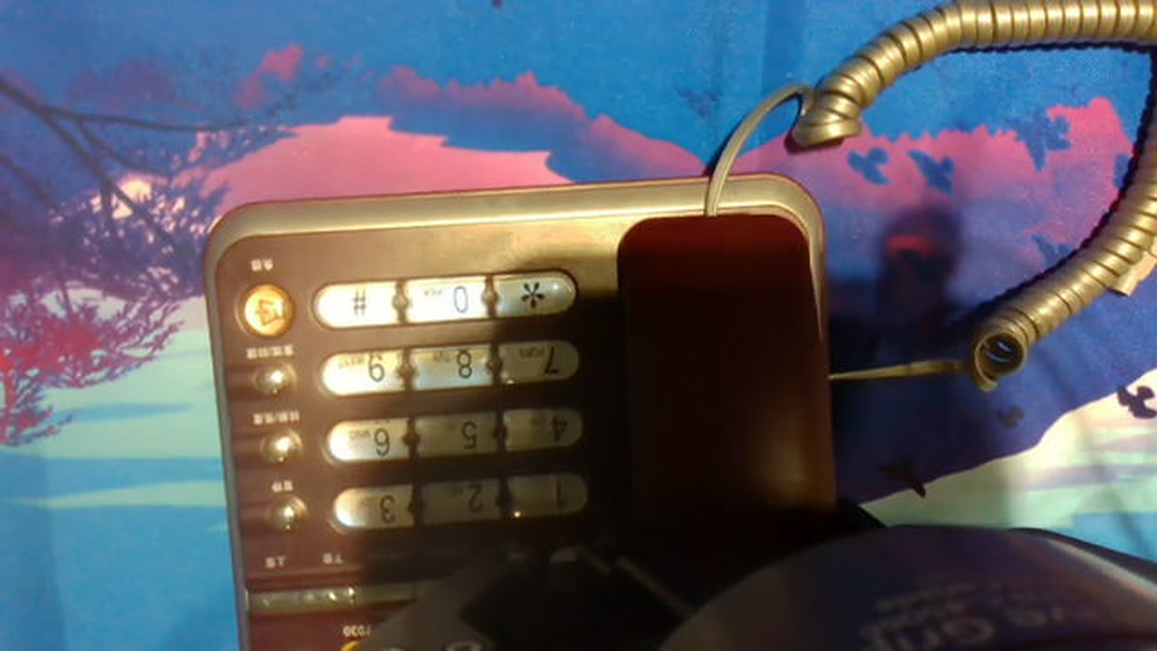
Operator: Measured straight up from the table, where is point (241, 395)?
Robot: 0.033 meters
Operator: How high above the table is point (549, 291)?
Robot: 0.030 meters
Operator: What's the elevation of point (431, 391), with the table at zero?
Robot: 0.035 meters
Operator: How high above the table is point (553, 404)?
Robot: 0.035 meters
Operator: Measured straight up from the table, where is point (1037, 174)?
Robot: 0.000 meters
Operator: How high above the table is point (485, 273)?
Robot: 0.029 meters
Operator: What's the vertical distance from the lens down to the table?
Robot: 0.248 meters
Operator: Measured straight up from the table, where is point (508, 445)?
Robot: 0.038 meters
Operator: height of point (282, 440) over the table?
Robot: 0.035 meters
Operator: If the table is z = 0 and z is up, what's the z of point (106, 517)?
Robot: 0.000 meters
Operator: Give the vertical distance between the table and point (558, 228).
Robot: 0.027 meters
